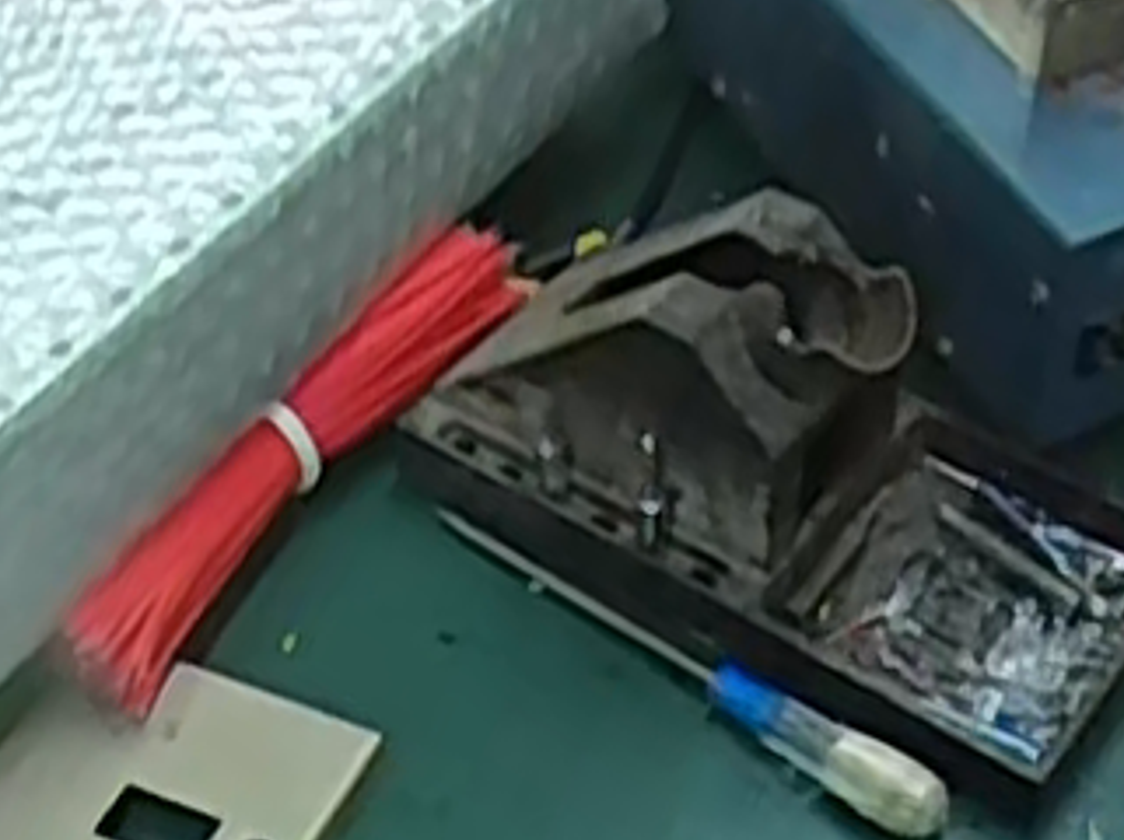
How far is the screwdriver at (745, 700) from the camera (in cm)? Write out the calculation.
Opposite edges: (443, 523), (948, 813)
Physical size across the view ≈ 11.8 cm
Apparent size = sqrt((948 - 443)^2 + (813 - 523)^2) = 582 px
Focal length ≈ 1960 px
Distance = focal length * physical size / apparent size = 1960 * 11.8 / 582 = 39.7 cm
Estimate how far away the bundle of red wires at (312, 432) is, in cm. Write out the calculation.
Opposite edges: (496, 232), (91, 682)
Physical size across the view ≈ 12.6 cm
Apparent size = sqrt((496 - 91)^2 + (682 - 232)^2) = 605 px
Distance = focal length * physical size / apparent size = 1960 * 12.6 / 605 = 40.8 cm
